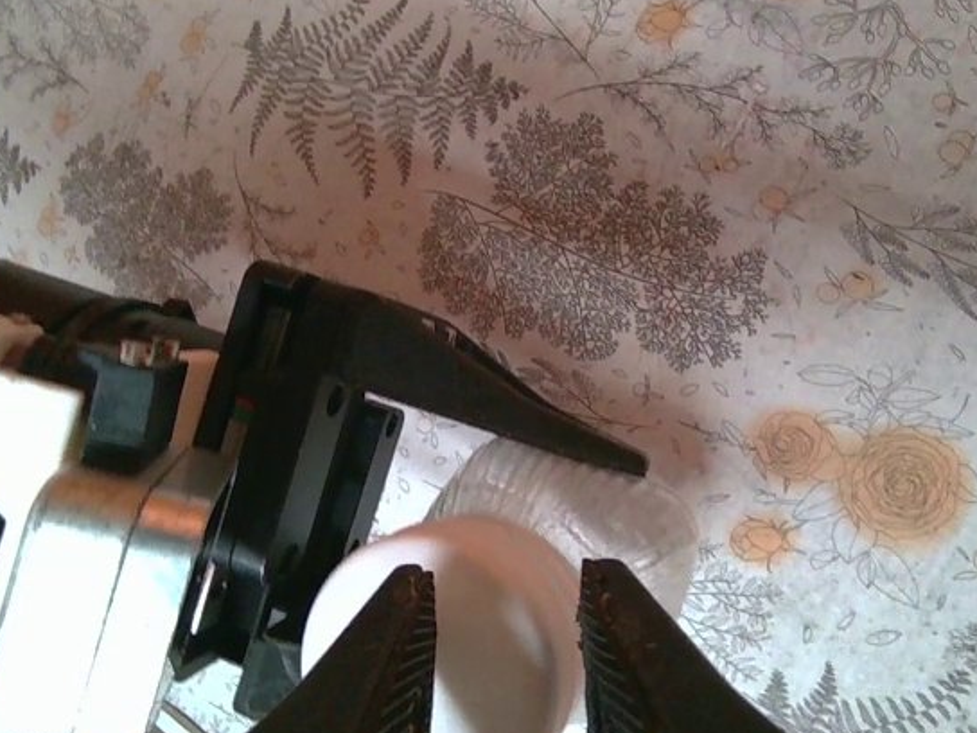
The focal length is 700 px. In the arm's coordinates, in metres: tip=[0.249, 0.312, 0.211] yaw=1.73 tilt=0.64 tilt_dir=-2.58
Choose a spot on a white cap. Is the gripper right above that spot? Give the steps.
White cap: at (505, 651)
Spot straight below the gripper: (512, 595)
Offset right in the picture ≈ 0.000 m
Offset up in the picture ≈ -0.008 m
Picture right, in the arm's axes = (cos(yaw), sin(yaw)) = (cos(1.73), sin(1.73)) = (-0.159, 0.987)
Picture up, in the arm's axes = (-sin(yaw), cos(yaw)) = (-0.987, -0.159)
Move = offset right * picture right + offset up * picture up = 0.000 * (-0.159, 0.987) + (-0.008) * (-0.987, -0.159) = (0.008, 0.001) m
Goal = tip + move = (0.249, 0.312) + (0.008, 0.001) = (0.257, 0.313) m
Length of the move = sqrt(0.008^2 + 0.001^2) = 0.008 m
Lined up (within 0.02 m)? 0.008 < 0.02, so yes
